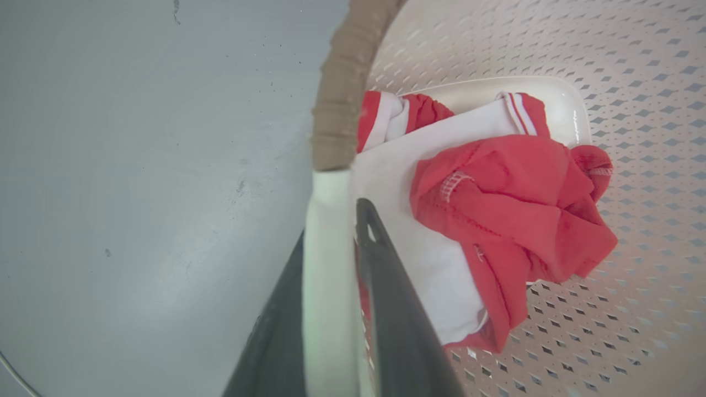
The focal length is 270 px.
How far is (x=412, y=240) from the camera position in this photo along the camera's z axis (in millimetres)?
169

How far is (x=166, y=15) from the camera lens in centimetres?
37.6

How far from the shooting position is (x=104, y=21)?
37.1 cm

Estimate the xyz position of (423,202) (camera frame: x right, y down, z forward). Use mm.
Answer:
(41, 6, 153)

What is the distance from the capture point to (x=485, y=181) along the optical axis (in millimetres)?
152

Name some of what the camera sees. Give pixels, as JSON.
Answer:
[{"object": "basket", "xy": [634, 66]}]

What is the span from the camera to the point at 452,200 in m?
0.146

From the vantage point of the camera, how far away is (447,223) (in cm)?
14.9

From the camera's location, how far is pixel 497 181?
15.2 cm

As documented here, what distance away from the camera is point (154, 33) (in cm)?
37.6
